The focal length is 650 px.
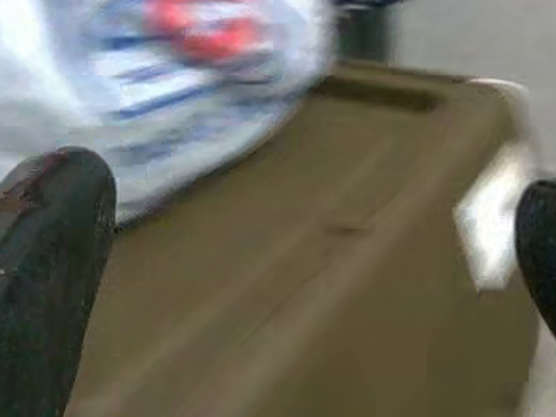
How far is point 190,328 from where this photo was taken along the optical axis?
0.837 feet

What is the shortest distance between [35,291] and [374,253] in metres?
0.229

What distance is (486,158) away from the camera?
1.216 feet

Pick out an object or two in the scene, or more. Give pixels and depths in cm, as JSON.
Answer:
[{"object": "chest", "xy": [305, 296], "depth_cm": 26.5}, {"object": "bag", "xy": [82, 39], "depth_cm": 30.1}]

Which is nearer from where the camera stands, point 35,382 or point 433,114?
point 35,382

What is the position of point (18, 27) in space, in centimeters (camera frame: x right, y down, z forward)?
(-11.5, -8.0, 28.3)

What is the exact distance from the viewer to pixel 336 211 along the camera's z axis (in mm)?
314

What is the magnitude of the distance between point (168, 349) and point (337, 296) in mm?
70

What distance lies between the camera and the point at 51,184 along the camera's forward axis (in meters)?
0.083

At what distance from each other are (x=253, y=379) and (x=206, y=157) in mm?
150

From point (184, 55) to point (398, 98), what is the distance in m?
0.147

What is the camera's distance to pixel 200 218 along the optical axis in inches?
12.51

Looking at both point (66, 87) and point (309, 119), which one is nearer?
point (66, 87)

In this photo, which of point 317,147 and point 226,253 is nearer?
point 226,253

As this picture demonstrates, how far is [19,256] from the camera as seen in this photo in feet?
0.223

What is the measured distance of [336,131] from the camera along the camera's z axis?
1.264 feet

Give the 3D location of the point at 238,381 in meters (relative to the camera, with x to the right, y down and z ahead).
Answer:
(-0.014, 0.059, 0.232)

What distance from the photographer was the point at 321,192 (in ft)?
1.084
